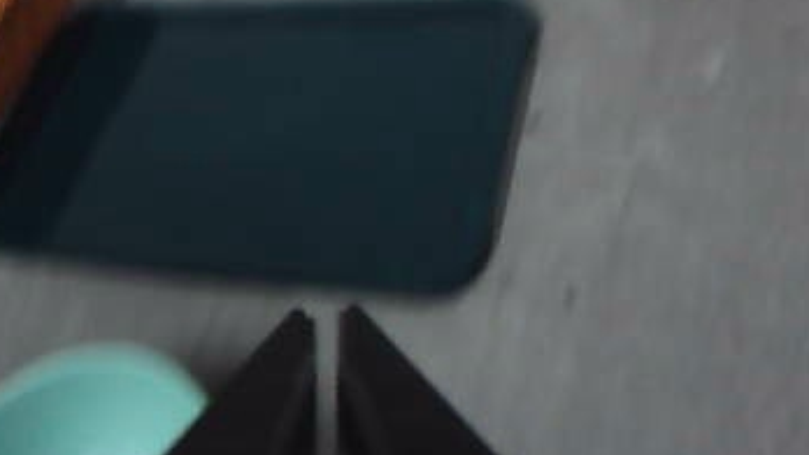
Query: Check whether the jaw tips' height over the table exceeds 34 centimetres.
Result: No
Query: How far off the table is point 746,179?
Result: Its height is 0.0 centimetres.
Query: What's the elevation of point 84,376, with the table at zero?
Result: It's 4.9 centimetres up.
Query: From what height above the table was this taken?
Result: The camera is at 35.2 centimetres.
